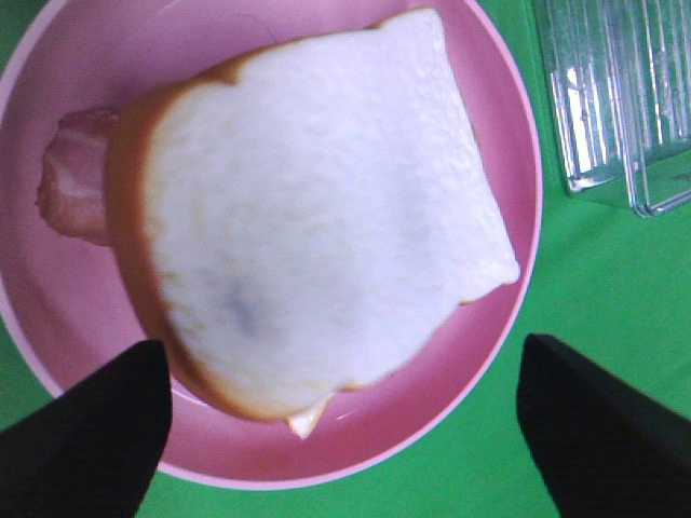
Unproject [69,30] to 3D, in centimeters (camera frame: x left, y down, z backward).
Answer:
(8.2, -6.1, -16.1)

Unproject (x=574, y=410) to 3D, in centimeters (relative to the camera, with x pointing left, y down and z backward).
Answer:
(-4.2, 3.2, -9.7)

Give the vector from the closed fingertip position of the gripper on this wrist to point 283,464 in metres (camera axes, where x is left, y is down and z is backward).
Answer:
(0.023, 0.056, -0.084)

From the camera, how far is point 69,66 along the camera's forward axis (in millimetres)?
168

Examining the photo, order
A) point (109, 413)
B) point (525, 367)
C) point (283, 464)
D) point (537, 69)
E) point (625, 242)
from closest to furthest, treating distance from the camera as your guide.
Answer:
point (109, 413)
point (525, 367)
point (283, 464)
point (537, 69)
point (625, 242)

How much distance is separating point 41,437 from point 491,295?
0.20 metres

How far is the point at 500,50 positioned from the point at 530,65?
0.06 meters

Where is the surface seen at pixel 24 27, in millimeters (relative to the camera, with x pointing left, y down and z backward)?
(105, -68, -176)

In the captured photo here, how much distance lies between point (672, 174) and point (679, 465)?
0.869 ft

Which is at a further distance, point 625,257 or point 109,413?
point 625,257

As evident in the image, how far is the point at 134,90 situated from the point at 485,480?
254mm

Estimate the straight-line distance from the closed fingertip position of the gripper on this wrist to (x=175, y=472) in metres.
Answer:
0.10

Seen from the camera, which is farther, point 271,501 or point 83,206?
point 271,501

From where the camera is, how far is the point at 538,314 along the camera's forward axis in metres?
0.29

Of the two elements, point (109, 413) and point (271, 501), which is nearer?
point (109, 413)

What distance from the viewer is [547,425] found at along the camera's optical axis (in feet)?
0.35

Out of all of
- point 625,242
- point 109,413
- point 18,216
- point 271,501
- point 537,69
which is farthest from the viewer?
point 625,242

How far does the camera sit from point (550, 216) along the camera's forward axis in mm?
284

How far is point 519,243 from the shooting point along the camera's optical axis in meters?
0.24

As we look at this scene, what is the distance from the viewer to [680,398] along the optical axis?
349mm

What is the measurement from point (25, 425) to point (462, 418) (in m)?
0.23

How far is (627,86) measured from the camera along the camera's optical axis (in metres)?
0.24

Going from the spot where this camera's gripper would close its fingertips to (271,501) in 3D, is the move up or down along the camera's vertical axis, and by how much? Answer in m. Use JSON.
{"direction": "down", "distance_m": 0.084}

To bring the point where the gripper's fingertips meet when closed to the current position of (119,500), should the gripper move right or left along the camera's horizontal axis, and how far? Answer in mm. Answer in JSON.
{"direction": "left", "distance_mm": 40}

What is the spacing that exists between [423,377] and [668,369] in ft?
0.66

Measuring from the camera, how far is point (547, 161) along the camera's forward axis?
279mm

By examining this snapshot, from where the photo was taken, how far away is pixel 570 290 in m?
0.30
